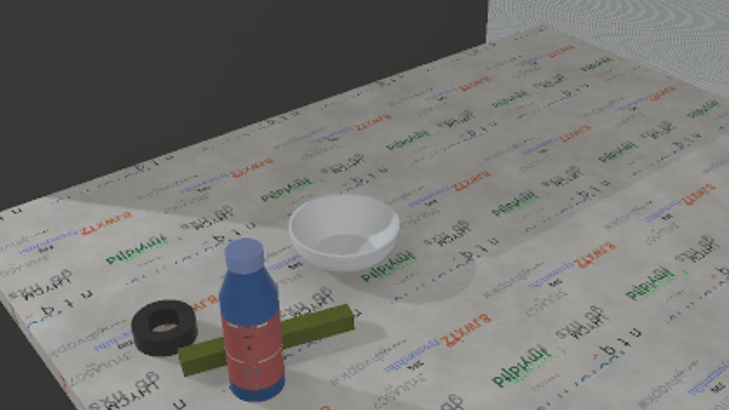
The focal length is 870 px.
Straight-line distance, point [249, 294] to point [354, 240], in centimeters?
26.1 centimetres
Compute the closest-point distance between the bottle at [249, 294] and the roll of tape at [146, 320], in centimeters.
5.7 centimetres
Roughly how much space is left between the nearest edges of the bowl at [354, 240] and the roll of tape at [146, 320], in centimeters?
12.0 centimetres
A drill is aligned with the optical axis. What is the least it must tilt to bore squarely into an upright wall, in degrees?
34 degrees
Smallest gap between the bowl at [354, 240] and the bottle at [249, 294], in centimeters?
11.8 centimetres
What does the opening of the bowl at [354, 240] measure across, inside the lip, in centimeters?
10.8 centimetres
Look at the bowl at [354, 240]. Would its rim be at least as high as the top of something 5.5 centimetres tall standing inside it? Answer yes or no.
No
